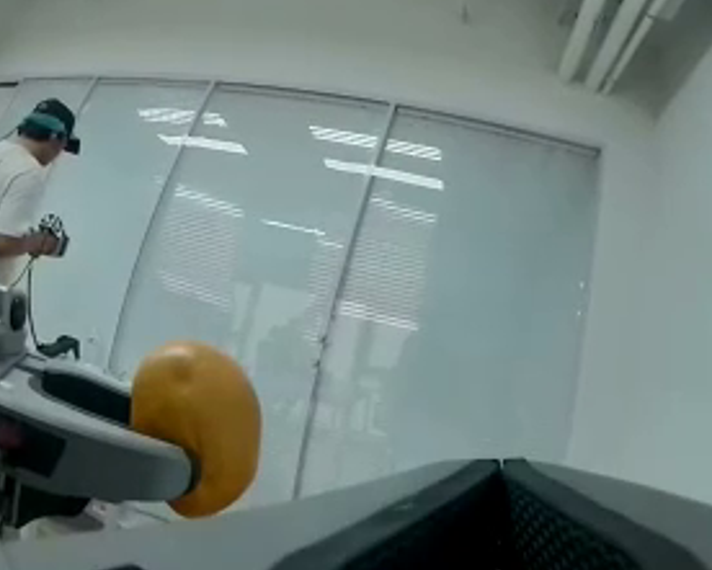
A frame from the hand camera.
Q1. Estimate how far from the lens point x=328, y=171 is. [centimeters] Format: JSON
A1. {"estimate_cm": 196.9}

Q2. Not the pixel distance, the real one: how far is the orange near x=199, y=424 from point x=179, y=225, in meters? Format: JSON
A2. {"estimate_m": 2.132}

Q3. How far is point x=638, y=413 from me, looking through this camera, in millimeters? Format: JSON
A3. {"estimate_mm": 1261}

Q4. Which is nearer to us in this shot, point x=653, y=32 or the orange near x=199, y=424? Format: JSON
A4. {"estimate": "orange near x=199, y=424"}

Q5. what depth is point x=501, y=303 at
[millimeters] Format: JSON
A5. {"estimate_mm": 1625}

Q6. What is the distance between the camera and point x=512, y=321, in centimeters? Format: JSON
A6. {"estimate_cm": 159.7}

